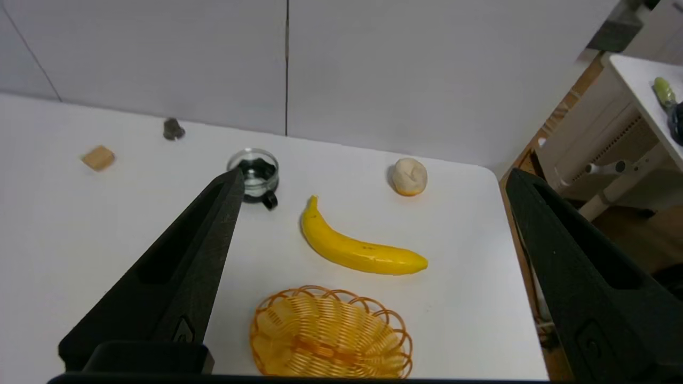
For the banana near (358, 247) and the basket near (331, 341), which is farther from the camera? The banana, I'd say.
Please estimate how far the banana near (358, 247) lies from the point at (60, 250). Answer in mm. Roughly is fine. Best guess: 394 mm.
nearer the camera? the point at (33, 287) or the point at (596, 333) The point at (596, 333), I think.
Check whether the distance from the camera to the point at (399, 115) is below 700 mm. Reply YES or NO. YES
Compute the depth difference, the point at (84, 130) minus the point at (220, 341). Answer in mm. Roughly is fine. Close to 154 mm.
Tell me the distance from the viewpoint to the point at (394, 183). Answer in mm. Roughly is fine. It's about 571 mm away.
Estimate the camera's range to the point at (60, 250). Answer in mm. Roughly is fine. 452 mm from the camera.
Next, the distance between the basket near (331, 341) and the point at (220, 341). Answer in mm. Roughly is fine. 135 mm
